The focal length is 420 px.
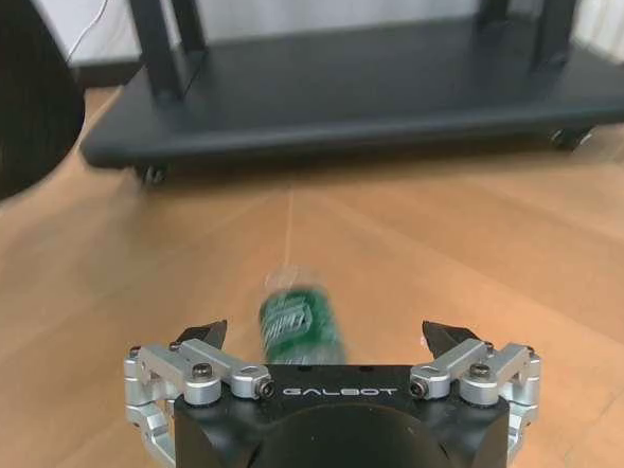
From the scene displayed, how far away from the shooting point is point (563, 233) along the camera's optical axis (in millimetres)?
401

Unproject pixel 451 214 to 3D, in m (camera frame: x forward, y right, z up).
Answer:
(0.437, 0.147, 0.021)

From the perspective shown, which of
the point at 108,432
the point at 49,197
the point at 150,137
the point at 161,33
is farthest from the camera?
the point at 49,197

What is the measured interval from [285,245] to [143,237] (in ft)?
0.528

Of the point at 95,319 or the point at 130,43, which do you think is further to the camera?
the point at 130,43

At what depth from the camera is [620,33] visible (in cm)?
70.3

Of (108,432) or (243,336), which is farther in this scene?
(243,336)

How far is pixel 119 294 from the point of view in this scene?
1.262ft

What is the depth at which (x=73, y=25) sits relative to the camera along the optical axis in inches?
31.78

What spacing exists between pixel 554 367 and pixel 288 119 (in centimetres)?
33.1

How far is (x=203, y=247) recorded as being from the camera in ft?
1.410

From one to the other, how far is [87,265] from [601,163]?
58.7 cm

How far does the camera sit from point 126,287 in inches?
15.43

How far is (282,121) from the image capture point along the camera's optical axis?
443mm

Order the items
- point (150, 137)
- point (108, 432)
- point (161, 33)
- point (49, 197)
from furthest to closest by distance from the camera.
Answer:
1. point (49, 197)
2. point (161, 33)
3. point (150, 137)
4. point (108, 432)

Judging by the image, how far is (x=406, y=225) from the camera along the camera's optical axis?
428 millimetres

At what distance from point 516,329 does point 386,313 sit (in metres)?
0.099

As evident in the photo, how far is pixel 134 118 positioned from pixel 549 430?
489 millimetres

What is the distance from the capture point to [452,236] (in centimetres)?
40.9

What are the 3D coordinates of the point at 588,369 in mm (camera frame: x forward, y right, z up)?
(288, 192, -94)

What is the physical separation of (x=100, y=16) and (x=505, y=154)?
787 mm

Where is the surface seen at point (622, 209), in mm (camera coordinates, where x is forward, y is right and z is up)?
(422, 315, 25)
